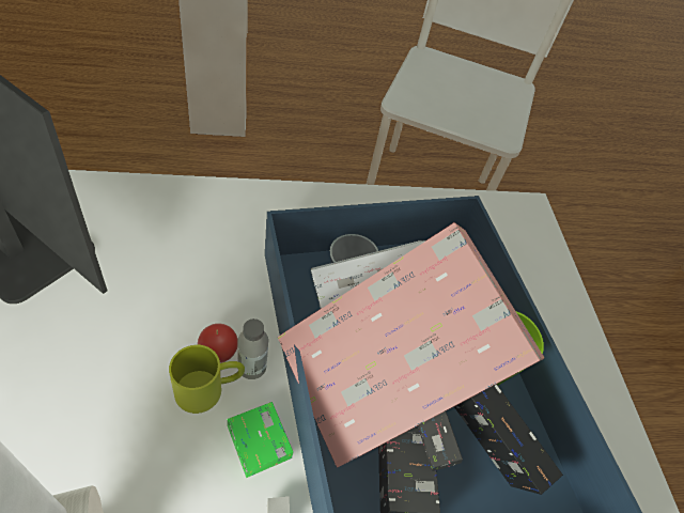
Tell me the distance from the camera to the box at (259, 439). (in metres) Leave out the unit. -> 0.792
Find the depth of the bottle at (252, 348). (in metres) Leave out the unit. -> 0.809
The bottle at (252, 348) to the box at (259, 439), how far, in metres? Leave out the unit. -> 0.129
Which lies at the greater depth: the surface at (280, 61) or the surface at (196, 481)? -> surface at (280, 61)
Order the surface at (530, 242) and the surface at (283, 510) by distance to the camera: which is closest? -> surface at (283, 510)
How far do you reckon the surface at (530, 242) is from the surface at (283, 510), in metres? Leave out the unit. -> 0.731
Find the distance between the surface at (457, 324) and the camera. (in metres) Leave out the unit. -> 0.697
